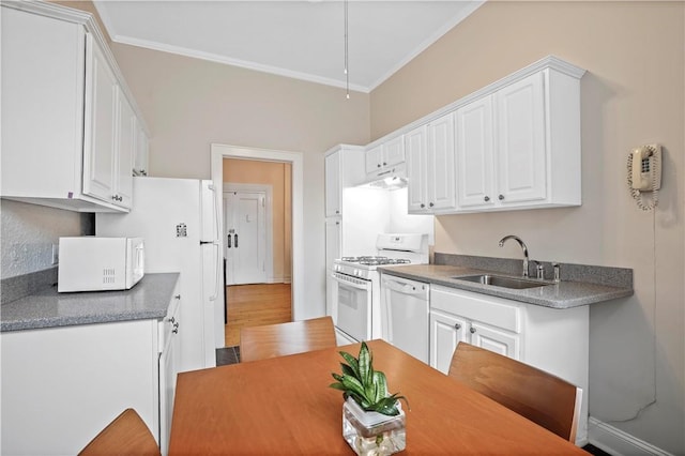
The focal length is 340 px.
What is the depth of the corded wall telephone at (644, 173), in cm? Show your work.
Opposite edges: (644, 145), (644, 210)
Real span parallel to the image plane ≈ 33.9 cm
Apparent span = 210 - 145 = 65 px
Distance from the camera = focal length × real span / apparent span = 340 × 33.9 / 65 = 177.3 cm
